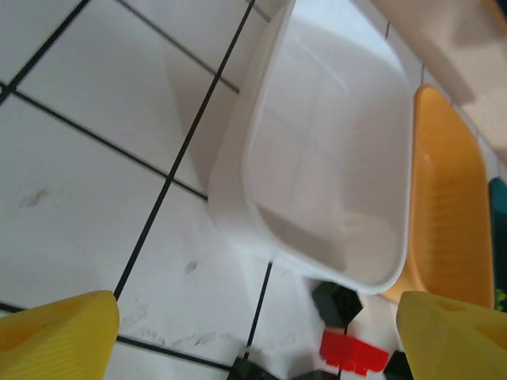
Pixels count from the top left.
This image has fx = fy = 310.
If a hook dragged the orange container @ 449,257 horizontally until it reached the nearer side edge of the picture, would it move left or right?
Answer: right
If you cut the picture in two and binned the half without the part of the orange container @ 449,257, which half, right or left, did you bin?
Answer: left
